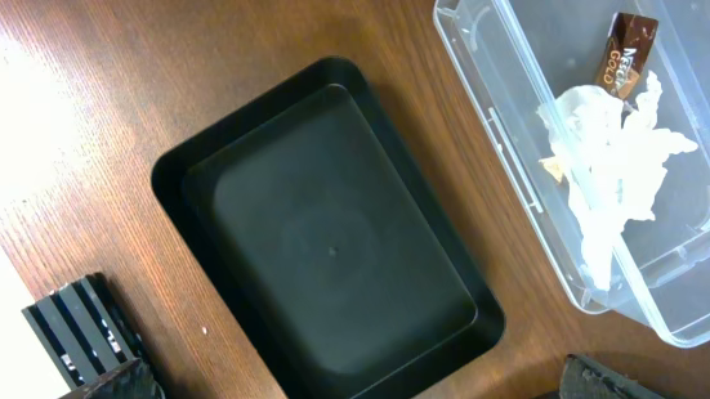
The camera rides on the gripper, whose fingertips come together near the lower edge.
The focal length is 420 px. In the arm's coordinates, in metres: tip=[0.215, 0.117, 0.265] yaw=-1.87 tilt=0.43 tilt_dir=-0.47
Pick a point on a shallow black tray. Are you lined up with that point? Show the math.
Shallow black tray: at (291, 191)
Where the gripper would land: (335, 260)
Offset right in the picture ~ -0.038 m
Offset up in the picture ~ 0.060 m
Picture right, in the arm's axes = (cos(yaw), sin(yaw)) = (cos(-1.87), sin(-1.87)) = (-0.295, -0.956)
Picture up, in the arm's axes = (-sin(yaw), cos(yaw)) = (0.956, -0.295)
Move = offset right * picture right + offset up * picture up = -0.038 * (-0.295, -0.956) + 0.060 * (0.956, -0.295) = (0.069, 0.019) m
Goal = tip + move = (0.215, 0.117) + (0.069, 0.019) = (0.284, 0.136) m
Distance to move = sqrt(0.069**2 + 0.019**2) = 0.072 m
Lined up (within 0.02 m)? 0.072 >= 0.02, so no
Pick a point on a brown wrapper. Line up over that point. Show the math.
Brown wrapper: at (633, 31)
Where the gripper would land: (335, 260)
Offset right in the picture ~ 0.252 m
Offset up in the picture ~ 0.200 m
Picture right, in the arm's axes = (cos(yaw), sin(yaw)) = (cos(-1.87), sin(-1.87)) = (-0.295, -0.956)
Picture up, in the arm's axes = (-sin(yaw), cos(yaw)) = (0.956, -0.295)
Move = offset right * picture right + offset up * picture up = 0.252 * (-0.295, -0.956) + 0.200 * (0.956, -0.295) = (0.117, -0.300) m
Goal = tip + move = (0.215, 0.117) + (0.117, -0.300) = (0.332, -0.183) m
Distance to move = sqrt(0.117**2 + (-0.300)**2) = 0.322 m
Already lined up (within 0.02 m)? 0.322 >= 0.02, so no
